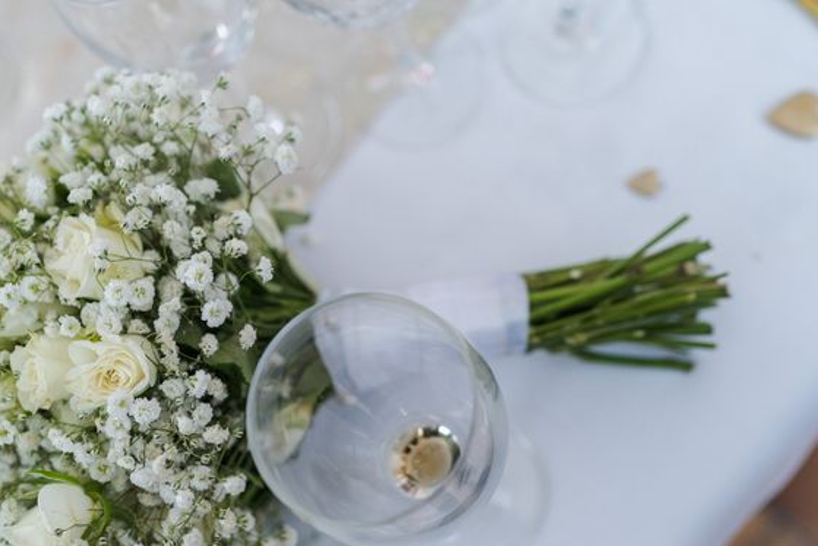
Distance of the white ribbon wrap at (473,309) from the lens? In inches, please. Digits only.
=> 23.6
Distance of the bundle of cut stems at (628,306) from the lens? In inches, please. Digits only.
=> 23.6
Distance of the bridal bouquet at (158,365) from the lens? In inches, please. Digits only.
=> 20.3
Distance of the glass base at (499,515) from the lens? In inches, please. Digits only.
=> 23.8
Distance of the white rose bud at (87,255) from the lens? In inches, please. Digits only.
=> 20.2
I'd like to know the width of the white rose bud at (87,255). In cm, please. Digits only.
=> 3.8
